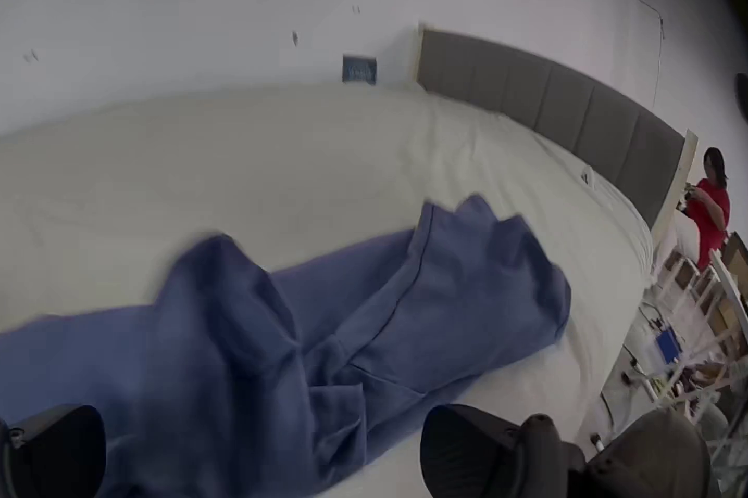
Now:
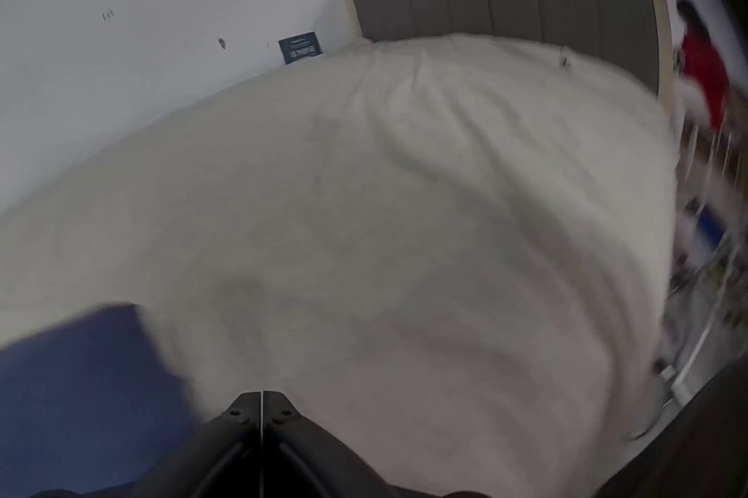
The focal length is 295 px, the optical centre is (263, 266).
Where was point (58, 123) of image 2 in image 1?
[115, 53]
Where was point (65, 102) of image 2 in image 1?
[130, 36]
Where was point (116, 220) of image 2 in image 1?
[232, 177]
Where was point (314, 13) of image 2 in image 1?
[383, 43]
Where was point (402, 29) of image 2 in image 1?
[456, 90]
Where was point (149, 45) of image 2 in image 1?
[231, 14]
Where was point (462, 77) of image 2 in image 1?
[505, 161]
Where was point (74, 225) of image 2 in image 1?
[169, 163]
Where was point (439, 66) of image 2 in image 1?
[488, 143]
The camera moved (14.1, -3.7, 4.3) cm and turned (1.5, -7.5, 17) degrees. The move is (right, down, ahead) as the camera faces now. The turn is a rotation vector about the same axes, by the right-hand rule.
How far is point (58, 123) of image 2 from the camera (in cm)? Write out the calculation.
Match in image 1: (115, 53)
Lens distortion: too large to triangulate
Estimated depth ≈ 81.8 cm
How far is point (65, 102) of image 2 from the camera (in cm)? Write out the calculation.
Match in image 1: (130, 36)
Lens distortion: too large to triangulate
Estimated depth ≈ 79.1 cm
